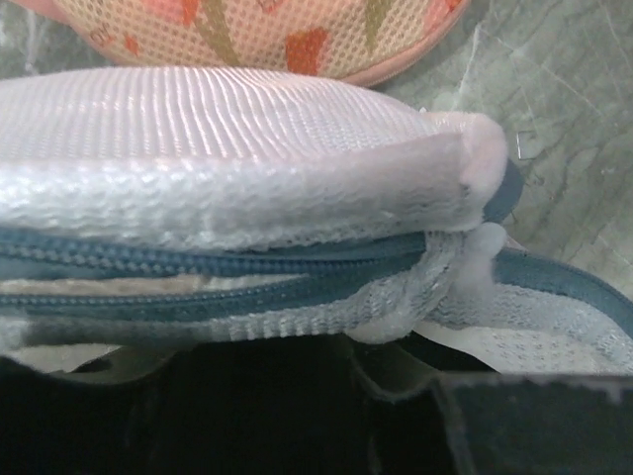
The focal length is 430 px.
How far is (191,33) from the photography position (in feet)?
0.495

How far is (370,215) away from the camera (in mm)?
75

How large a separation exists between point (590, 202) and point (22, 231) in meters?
0.216

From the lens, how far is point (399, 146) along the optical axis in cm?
7.6

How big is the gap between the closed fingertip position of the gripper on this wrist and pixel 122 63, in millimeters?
107

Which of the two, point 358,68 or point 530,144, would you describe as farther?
point 530,144

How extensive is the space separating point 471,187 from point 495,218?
0.042 ft

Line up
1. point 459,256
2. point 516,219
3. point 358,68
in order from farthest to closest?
point 516,219 → point 358,68 → point 459,256

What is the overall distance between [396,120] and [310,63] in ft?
0.293

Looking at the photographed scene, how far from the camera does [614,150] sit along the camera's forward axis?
198 mm

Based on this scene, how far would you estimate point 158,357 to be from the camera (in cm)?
7.9

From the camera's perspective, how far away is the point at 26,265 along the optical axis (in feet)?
0.220

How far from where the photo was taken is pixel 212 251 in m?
0.070

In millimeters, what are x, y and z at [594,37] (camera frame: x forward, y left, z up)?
(196, -124, 90)

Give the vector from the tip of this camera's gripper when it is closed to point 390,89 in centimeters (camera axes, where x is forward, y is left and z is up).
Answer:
(4.0, -4.6, 8.3)

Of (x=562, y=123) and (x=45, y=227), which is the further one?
(x=562, y=123)

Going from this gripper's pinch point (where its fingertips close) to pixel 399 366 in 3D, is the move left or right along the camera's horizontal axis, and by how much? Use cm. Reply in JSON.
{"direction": "right", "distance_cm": 2.9}

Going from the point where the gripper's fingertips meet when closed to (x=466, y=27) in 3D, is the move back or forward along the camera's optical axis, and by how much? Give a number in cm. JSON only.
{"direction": "forward", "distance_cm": 4.3}

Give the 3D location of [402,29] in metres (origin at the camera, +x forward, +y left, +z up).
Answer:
(0.161, -0.032, 0.078)

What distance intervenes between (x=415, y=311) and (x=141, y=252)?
2.17 inches

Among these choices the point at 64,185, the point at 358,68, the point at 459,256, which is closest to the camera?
the point at 64,185

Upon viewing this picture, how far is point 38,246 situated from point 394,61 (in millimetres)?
146

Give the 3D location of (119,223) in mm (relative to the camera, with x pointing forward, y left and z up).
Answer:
(65, 31, 2)

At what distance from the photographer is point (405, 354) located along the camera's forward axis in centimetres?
8.5

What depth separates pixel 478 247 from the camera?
0.289 ft

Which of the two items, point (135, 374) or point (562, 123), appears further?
point (562, 123)

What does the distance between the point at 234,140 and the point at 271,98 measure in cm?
1.9
